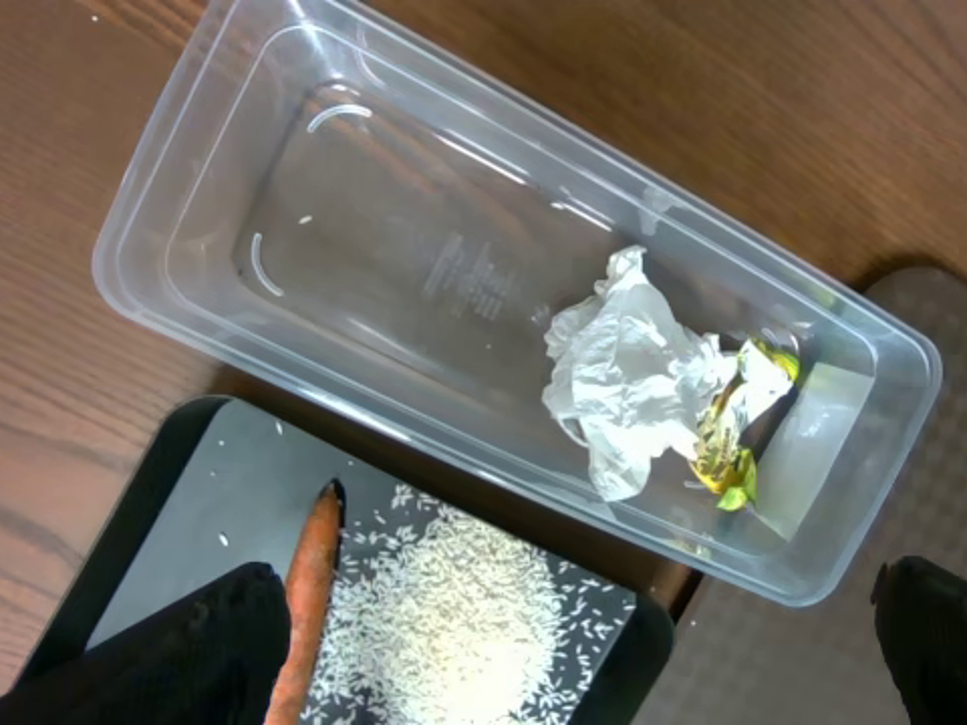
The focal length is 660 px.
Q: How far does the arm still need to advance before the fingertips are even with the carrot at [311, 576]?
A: Approx. 6.8 in.
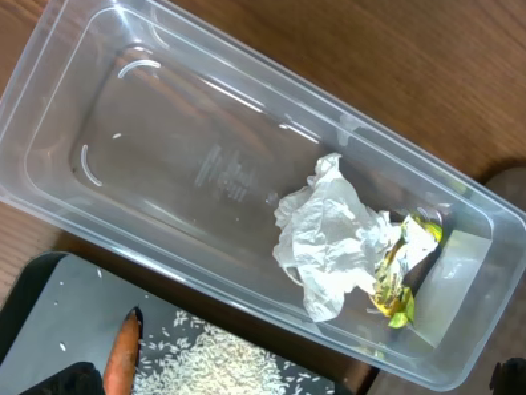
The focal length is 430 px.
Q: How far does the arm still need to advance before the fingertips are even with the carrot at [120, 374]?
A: Approx. 6.8 in.
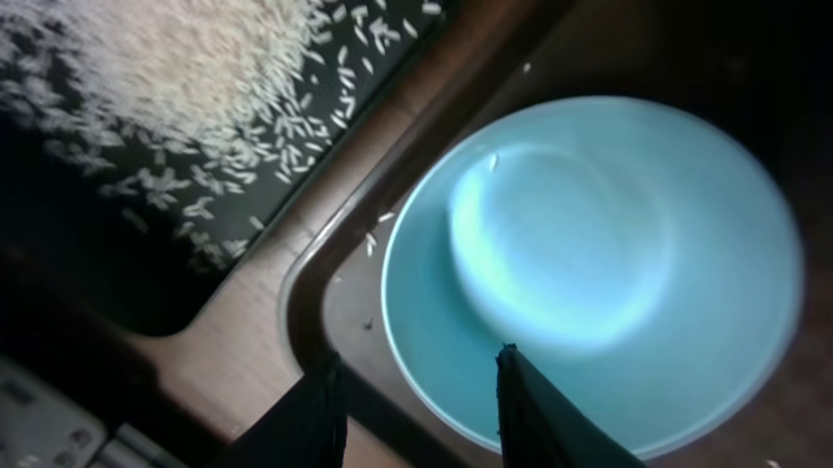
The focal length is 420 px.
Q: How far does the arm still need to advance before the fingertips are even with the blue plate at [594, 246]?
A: Approx. 3.2 in.
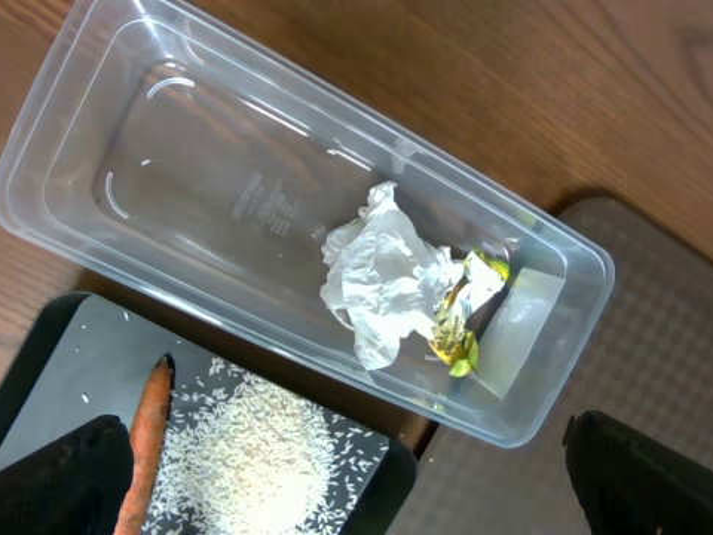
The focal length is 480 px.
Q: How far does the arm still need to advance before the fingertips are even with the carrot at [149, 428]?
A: Approx. 6.8 in.
